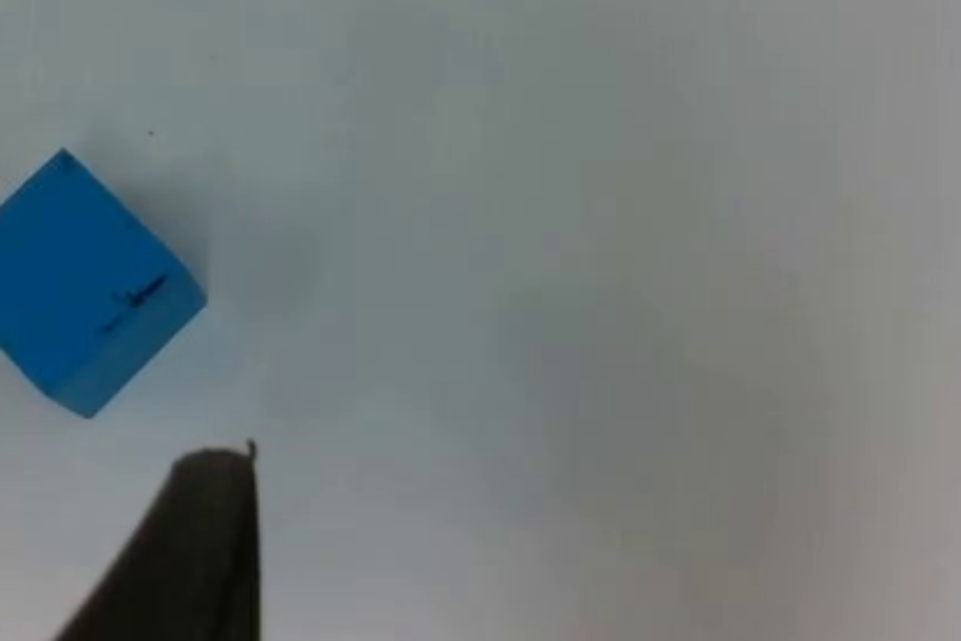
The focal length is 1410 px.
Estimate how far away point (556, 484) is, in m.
0.399
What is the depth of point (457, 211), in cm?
42.7
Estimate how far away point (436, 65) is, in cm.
44.3
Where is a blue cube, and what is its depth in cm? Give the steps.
Pixel: (65, 278)
Opposite edges: (5, 351), (136, 220)
Apparent size = √((136 - 5)² + (351 - 220)²) = 185 px
True size ≈ 4.8 cm
Distance = focal length · true size / apparent size = 1410 · 4.8 / 185 = 36.6 cm
